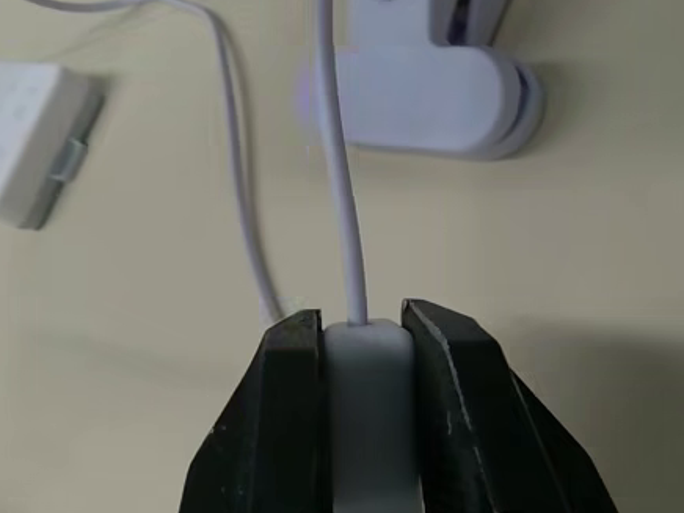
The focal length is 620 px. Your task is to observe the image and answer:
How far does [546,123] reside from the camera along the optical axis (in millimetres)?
155

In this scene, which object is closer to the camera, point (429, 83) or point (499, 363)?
point (499, 363)

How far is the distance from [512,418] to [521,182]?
9.6 centimetres

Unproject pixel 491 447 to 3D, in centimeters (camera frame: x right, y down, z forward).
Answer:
(1.5, 2.0, 6.4)

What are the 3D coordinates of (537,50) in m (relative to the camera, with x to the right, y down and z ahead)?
(0.051, -0.053, 0.165)

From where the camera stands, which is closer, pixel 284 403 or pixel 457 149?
pixel 284 403

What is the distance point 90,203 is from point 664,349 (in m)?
0.265

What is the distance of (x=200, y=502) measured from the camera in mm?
62

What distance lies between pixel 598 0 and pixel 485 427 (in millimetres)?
133

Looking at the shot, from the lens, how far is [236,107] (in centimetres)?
24.7

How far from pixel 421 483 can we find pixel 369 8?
0.126 metres

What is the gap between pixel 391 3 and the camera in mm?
160

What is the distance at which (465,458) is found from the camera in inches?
2.60

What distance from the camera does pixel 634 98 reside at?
14.4 cm

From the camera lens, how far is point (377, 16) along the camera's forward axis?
0.164 meters

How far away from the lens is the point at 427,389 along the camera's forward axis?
0.081 metres

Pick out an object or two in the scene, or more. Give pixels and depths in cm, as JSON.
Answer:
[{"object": "switch", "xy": [374, 490], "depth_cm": 8.2}]

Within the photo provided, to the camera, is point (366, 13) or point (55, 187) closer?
point (366, 13)
